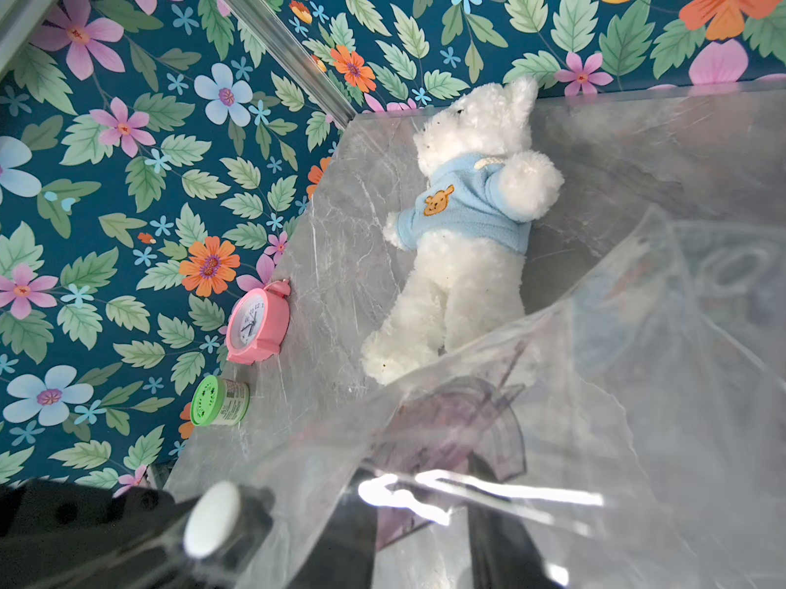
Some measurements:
What is the separation between the fingertips and the white plush in inches?
7.7
Figure out the three-component gripper-frame offset to the blue shirt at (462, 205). Report lengths in inches.
right: 1.6, up: 0.6, forward: 9.2
